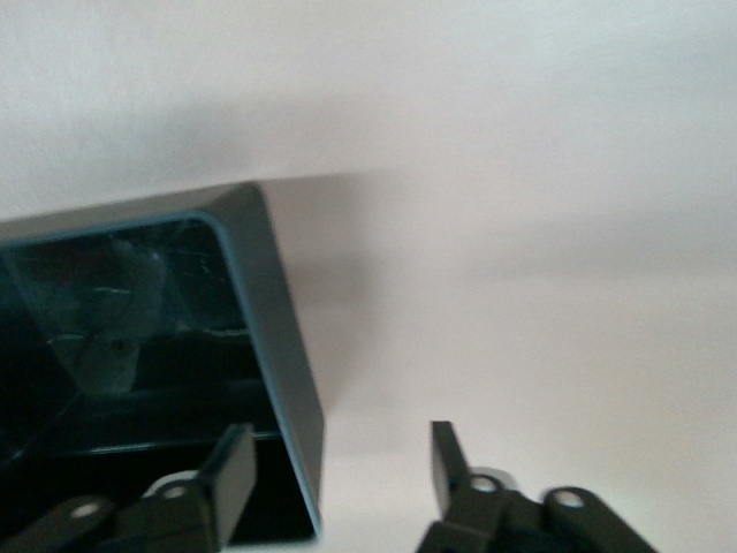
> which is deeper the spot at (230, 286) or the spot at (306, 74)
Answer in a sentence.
Of the spot at (230, 286) and the spot at (306, 74), the one farther from the camera is the spot at (230, 286).
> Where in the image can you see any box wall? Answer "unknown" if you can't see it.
(281, 358)
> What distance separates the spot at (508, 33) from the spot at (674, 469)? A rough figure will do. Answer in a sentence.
In the real scene, the spot at (508, 33) and the spot at (674, 469) are separated by 386 mm, point to point.
